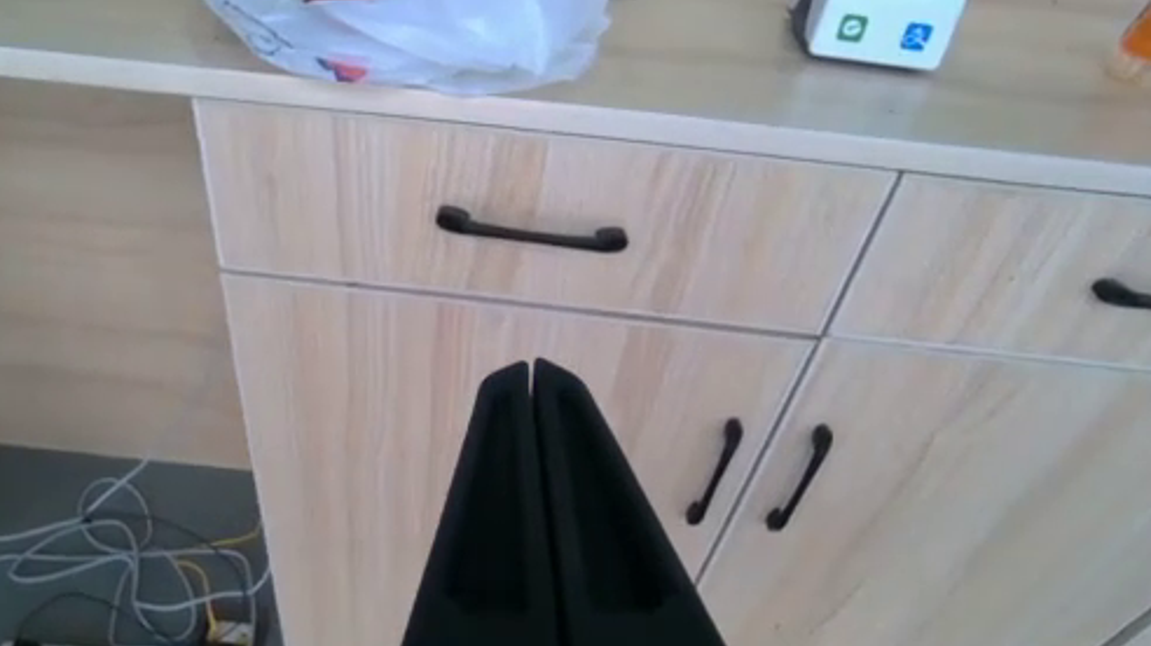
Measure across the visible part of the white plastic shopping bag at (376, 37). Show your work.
True size ≈ 21.0 cm
Edges: (242, 37), (597, 37)
Size in the image = 597 − 242 = 355 px
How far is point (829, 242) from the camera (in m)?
0.503
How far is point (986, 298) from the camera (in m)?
0.521
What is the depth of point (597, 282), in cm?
53.9
